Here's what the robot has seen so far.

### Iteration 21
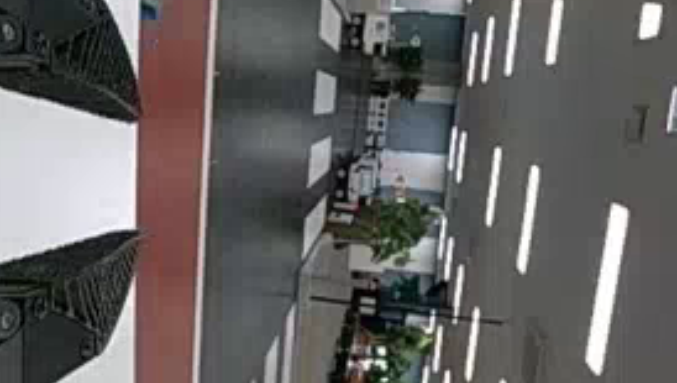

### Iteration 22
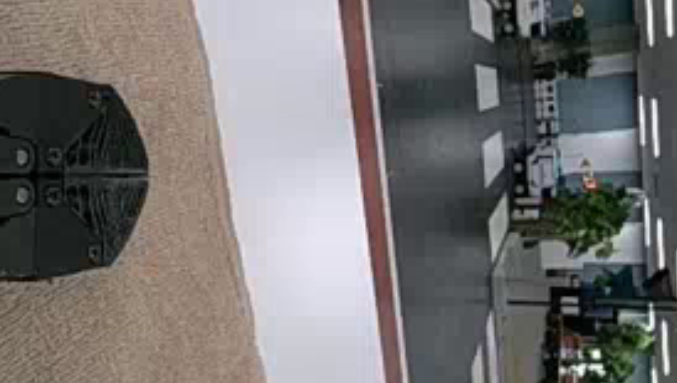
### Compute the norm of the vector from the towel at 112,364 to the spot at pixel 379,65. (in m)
3.06

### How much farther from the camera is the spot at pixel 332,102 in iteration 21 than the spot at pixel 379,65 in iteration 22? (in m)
4.85

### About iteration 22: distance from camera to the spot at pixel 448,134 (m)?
4.70

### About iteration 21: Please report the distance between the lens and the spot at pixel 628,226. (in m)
3.74

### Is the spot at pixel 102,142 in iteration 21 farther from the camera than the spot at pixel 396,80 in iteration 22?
No

